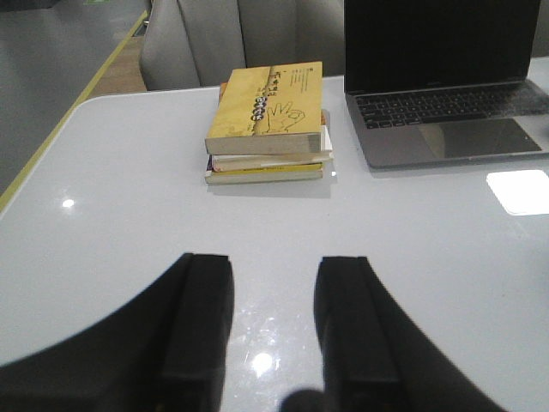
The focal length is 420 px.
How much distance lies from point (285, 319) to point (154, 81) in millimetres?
695

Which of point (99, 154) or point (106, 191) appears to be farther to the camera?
point (99, 154)

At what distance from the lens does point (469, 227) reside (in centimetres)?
45.8

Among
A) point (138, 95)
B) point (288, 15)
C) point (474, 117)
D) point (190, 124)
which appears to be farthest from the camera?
point (288, 15)

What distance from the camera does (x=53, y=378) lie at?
6.2 cm

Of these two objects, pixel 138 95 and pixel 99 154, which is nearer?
pixel 99 154

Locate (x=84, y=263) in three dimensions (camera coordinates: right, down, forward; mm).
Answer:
(-207, 82, 460)

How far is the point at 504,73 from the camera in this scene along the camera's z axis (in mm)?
697

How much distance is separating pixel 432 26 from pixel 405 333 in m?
0.675

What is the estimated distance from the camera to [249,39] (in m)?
1.028

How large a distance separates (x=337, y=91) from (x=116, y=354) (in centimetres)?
71.0

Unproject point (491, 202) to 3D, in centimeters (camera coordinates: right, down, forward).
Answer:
(24.9, 1.7, 48.7)

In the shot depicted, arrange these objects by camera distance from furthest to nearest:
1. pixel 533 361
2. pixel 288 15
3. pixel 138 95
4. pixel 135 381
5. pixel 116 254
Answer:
pixel 288 15
pixel 138 95
pixel 116 254
pixel 533 361
pixel 135 381

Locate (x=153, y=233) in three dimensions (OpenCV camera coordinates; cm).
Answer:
(-14.2, 5.3, 48.9)

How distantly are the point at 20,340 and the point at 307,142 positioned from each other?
1.179 feet

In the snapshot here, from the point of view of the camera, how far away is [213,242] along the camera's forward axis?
0.471m

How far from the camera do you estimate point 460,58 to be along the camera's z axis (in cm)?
68.4

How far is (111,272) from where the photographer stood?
446 millimetres

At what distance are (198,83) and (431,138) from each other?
0.616 m

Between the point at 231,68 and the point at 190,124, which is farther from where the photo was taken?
the point at 231,68

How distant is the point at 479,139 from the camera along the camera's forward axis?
0.573m

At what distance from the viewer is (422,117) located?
63.0cm

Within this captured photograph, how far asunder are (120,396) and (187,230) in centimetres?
43.4
